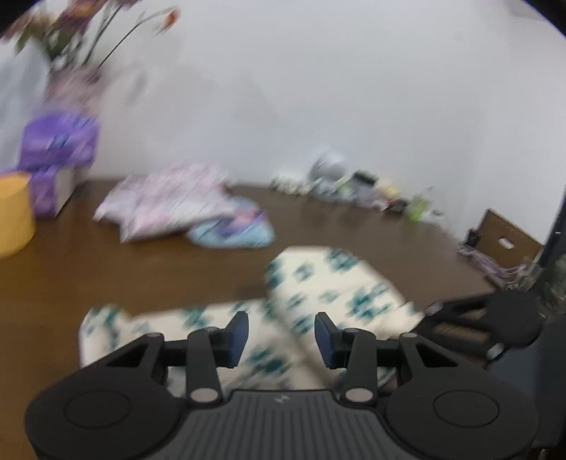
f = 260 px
Question: delta depth the surface at [286, 77] vs the surface at [256, 334] in meters?
Answer: 0.357 meters

Question: delta depth the surface at [130, 301] vs the surface at [238, 447] in meters?
Answer: 0.178 meters

Question: delta depth the surface at [498, 215] vs the surface at [68, 167] in meters?
Answer: 0.738 meters

Question: Depth estimate for the surface at [179, 285], please. [meters]
Answer: 0.261 meters

Question: Find the real distance, not the image one, between the surface at [130, 301] and the surface at [256, 334]. [meters]
Answer: 0.126 meters

Question: what is distance between the surface at [238, 447] and the surface at [68, 167]
[meters]
Answer: 0.465 meters

Question: Give me the direct distance from the surface at [286, 77] to the surface at [498, 215]. [meters]
Answer: 1.253 meters

